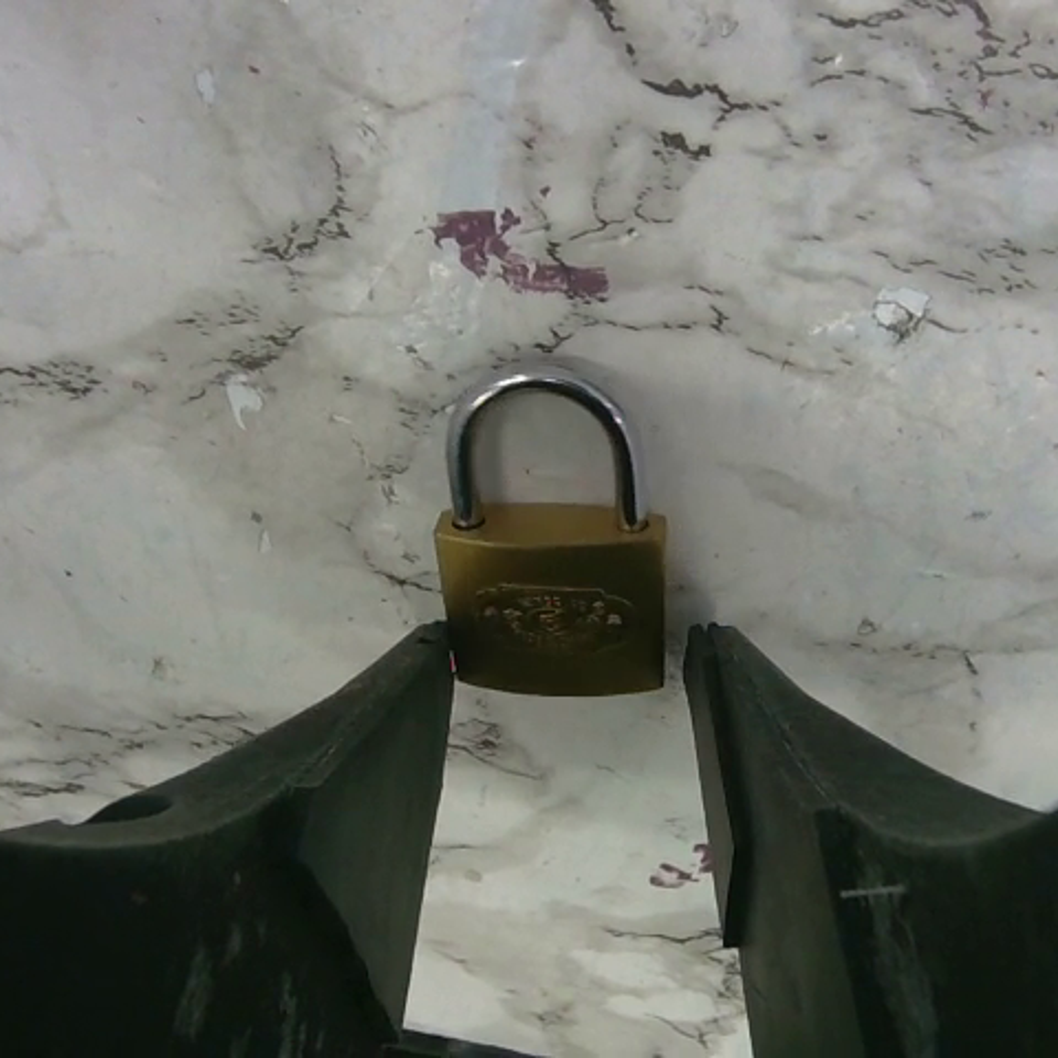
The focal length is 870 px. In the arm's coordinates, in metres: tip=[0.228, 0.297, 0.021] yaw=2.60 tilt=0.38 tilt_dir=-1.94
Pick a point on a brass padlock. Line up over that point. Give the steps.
Brass padlock: pixel (552, 600)
Where the gripper would land: (581, 648)
Error right in the picture: about -0.004 m
Error up in the picture: about 0.011 m
Picture right, in the arm's axes = (cos(yaw), sin(yaw)) = (cos(2.60), sin(2.60)) = (-0.857, 0.516)
Picture up, in the arm's axes = (-sin(yaw), cos(yaw)) = (-0.516, -0.857)
Move = error right * picture right + error up * picture up = -0.004 * (-0.857, 0.516) + 0.011 * (-0.516, -0.857) = (-0.002, -0.011) m
New position = tip + move = (0.228, 0.297) + (-0.002, -0.011) = (0.226, 0.286) m
Length of the move = sqrt((-0.002)^2 + (-0.011)^2) = 0.011 m
Lined up to begin with (within 0.02 m)? 0.011 < 0.02, so yes
